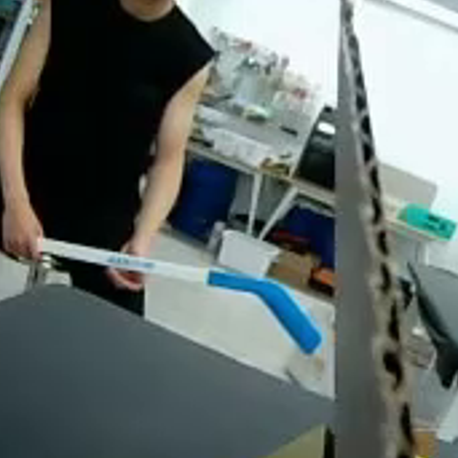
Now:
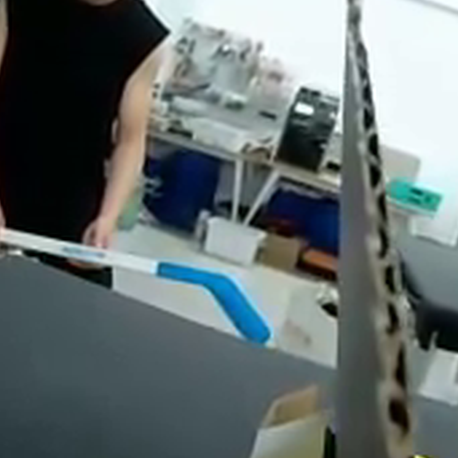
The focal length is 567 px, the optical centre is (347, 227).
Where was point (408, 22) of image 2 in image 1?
[440, 50]
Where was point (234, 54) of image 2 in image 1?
[259, 67]
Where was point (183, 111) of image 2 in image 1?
[205, 120]
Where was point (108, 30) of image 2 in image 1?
[154, 48]
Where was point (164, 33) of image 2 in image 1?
[210, 54]
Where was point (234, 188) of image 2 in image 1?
[251, 202]
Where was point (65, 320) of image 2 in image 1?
[121, 360]
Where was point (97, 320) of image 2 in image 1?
[152, 360]
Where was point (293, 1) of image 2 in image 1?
[322, 19]
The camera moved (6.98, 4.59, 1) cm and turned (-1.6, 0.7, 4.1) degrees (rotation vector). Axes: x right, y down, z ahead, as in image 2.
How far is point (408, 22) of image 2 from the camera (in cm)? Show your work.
In image 1: (440, 50)
Lens distortion: too large to triangulate
Depth ≈ 483.2 cm
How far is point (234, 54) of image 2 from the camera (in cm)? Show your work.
In image 1: (259, 67)
Lens distortion: too large to triangulate
Depth ≈ 487.9 cm
